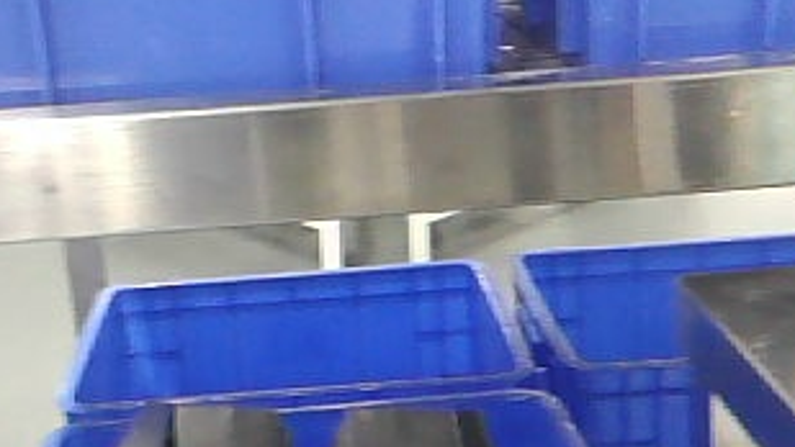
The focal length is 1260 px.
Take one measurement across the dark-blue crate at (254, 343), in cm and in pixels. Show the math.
Real size ≈ 43.9 cm
Edges: (74, 357), (511, 324)
Size in pixels = √((511 - 74)² + (357 - 324)²) = 438 px
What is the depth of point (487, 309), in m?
1.349
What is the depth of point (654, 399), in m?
1.130
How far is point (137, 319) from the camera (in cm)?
138.9
